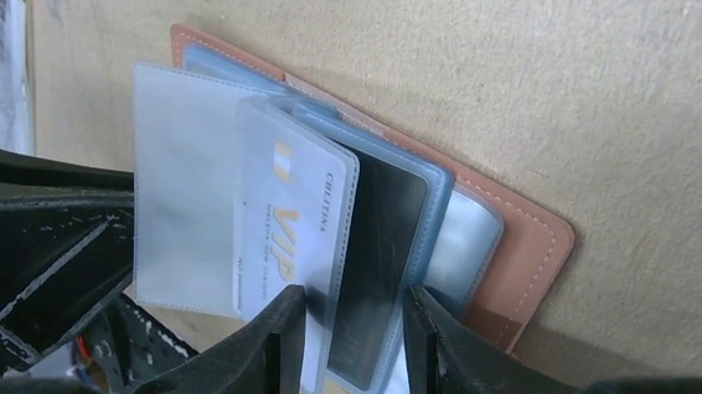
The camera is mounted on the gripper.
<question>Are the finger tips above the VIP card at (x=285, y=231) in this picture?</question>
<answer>No</answer>
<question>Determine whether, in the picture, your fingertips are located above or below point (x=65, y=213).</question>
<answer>Below</answer>
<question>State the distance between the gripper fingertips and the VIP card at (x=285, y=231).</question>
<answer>Roughly 2.9 cm</answer>
